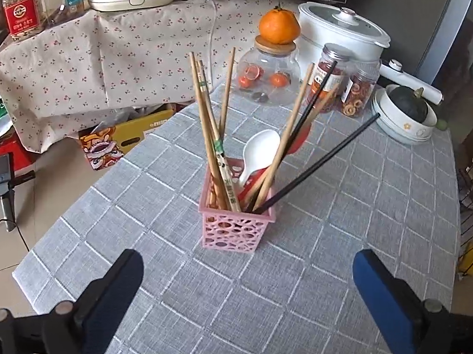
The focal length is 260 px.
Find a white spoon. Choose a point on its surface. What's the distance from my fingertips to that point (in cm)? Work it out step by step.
Where the fingertips would meet: at (246, 247), depth ≈ 13.1 cm
White spoon: at (259, 151), depth ≈ 28.1 cm
Ahead = object depth - fingertip depth = 28.1 - 13.1 = 15.0 cm
Right of the fingertips ≈ 1.4 cm
Down from the fingertips ≈ -6.6 cm
Distance = sqrt(ahead^2 + right^2 + down^2) = sqrt(15.0^2 + 1.4^2 + (-6.6)^2) = 16.4 cm
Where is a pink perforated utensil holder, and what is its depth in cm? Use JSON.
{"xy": [229, 231], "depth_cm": 28.6}
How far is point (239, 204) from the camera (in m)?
0.300
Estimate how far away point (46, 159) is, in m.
0.667
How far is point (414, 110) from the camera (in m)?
0.457
